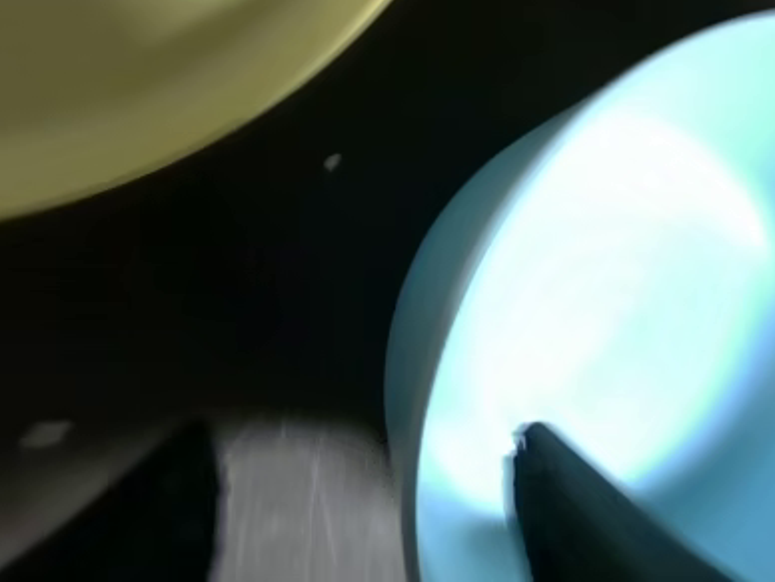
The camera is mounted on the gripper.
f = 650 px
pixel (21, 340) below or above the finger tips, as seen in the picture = Above.
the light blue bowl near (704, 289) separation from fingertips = 7.5 centimetres.
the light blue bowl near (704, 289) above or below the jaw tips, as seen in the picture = Above.
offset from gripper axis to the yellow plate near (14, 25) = Left 5.2 centimetres, up 5.6 centimetres.
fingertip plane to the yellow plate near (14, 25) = 2.9 centimetres.
